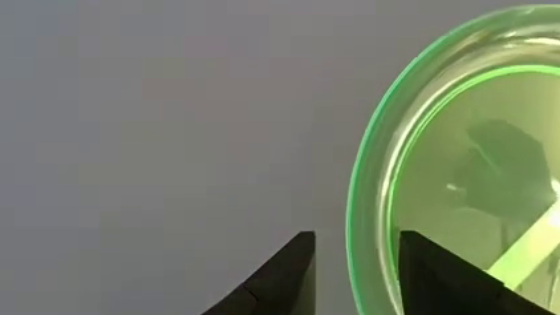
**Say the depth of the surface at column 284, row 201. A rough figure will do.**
Roughly 15 centimeters from the viewpoint.

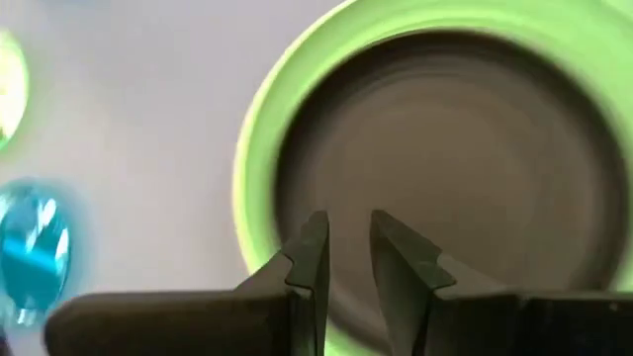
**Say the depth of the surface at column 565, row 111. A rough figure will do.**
Roughly 17 centimeters from the viewpoint.

